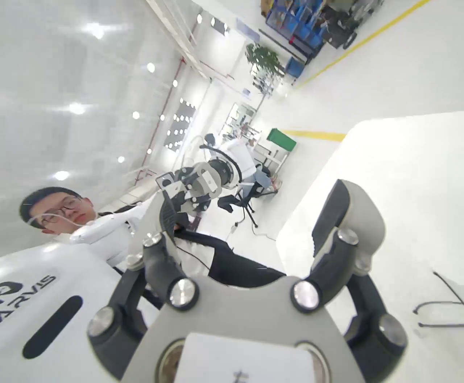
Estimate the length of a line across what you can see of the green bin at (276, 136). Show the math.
True size ≈ 50.6 cm
Opposite edges: (269, 133), (294, 146)
Apparent size = √((294 - 269)² + (146 - 133)²) = 28 px
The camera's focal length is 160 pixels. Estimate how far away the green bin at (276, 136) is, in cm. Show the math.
Depth = focal length × true size / apparent size = 160 × 50.6 / 28 = 289.1 cm
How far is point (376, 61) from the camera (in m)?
1.88
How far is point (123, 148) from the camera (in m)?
6.91
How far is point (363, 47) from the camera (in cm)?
233.0
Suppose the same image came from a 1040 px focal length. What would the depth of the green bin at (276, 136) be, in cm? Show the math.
Depth = focal length × true size / apparent size = 1040 × 50.6 / 28 = 1879.4 cm
